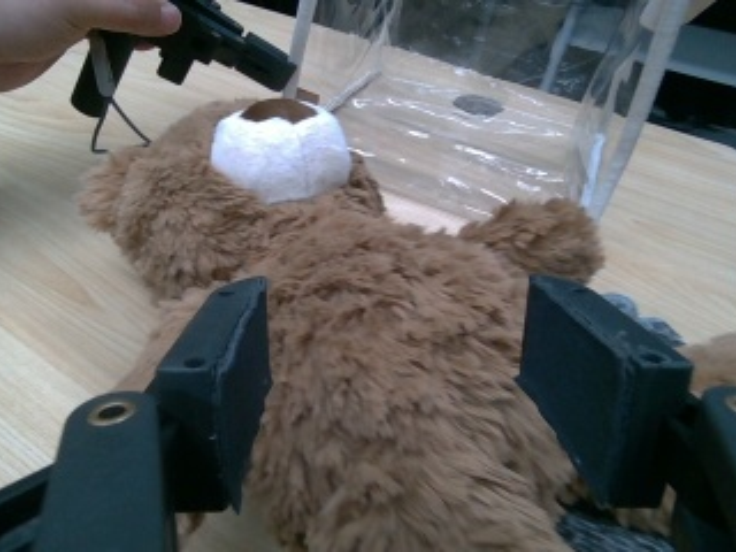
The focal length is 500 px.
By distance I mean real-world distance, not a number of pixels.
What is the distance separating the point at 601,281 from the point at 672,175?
0.180 metres

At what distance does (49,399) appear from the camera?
237 millimetres

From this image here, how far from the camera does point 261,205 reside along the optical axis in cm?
20.8

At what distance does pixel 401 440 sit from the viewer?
13.3 centimetres

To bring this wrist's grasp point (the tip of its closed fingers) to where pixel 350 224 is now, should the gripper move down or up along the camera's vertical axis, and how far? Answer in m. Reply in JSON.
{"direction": "up", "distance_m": 0.026}

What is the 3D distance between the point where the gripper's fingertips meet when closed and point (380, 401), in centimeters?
3.6

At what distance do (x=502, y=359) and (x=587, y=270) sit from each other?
109mm

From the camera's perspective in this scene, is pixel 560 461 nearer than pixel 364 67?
Yes

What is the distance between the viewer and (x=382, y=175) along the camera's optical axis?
404 mm

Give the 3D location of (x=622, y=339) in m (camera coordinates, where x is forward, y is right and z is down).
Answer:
(0.077, 0.039, 0.010)

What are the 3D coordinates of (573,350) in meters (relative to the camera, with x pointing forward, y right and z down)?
(0.085, 0.035, 0.013)

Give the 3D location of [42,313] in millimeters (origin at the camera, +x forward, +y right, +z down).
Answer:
(273, -182, 21)

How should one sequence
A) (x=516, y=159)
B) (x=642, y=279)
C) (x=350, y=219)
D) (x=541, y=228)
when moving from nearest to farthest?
1. (x=350, y=219)
2. (x=541, y=228)
3. (x=642, y=279)
4. (x=516, y=159)

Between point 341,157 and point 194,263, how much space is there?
78 millimetres

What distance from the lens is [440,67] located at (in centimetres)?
55.7

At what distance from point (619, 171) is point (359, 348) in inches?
10.17

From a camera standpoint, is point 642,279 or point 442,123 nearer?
point 642,279

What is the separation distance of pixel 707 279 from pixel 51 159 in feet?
1.609

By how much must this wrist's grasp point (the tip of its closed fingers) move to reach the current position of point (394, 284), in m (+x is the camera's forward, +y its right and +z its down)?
(0.046, 0.003, -0.004)

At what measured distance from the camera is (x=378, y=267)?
0.535ft

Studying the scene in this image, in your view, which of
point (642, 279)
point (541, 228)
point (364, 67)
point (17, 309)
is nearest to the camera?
point (541, 228)

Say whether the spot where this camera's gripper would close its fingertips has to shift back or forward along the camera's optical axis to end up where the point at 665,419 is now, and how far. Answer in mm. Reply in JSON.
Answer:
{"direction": "back", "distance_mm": 40}

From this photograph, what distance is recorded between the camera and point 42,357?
253mm

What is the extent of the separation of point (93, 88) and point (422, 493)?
0.327 meters

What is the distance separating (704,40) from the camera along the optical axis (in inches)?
72.01

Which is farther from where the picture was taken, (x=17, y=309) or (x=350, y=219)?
(x=17, y=309)

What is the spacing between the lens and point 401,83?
535 millimetres
